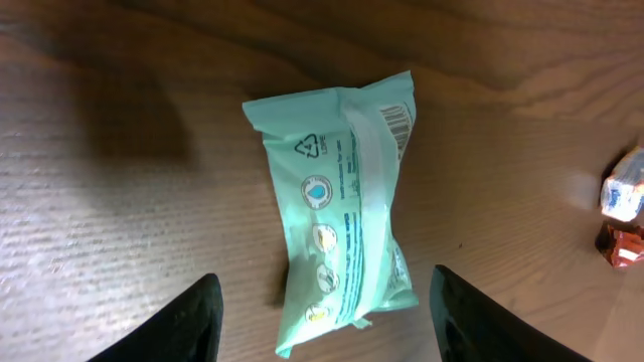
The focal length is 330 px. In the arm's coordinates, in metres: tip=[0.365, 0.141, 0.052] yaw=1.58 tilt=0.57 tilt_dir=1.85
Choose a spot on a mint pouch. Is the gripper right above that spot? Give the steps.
Mint pouch: pixel (337, 202)
Where the gripper would land: (245, 223)
Error right in the picture ≈ 0.027 m
Error up in the picture ≈ 0.015 m
Picture right, in the arm's axes = (cos(yaw), sin(yaw)) = (cos(1.58), sin(1.58)) = (-0.009, 1.000)
Picture up, in the arm's axes = (-sin(yaw), cos(yaw)) = (-1.000, -0.009)
Move = error right × picture right + error up × picture up = 0.027 × (-0.009, 1.000) + 0.015 × (-1.000, -0.009) = (-0.015, 0.027) m
Goal = tip + move = (0.365, 0.141) + (-0.015, 0.027) = (0.350, 0.168) m
Length of the move = √((-0.015)² + 0.027²) = 0.031 m
Lined up (within 0.02 m)? 0.031 ≥ 0.02, so no
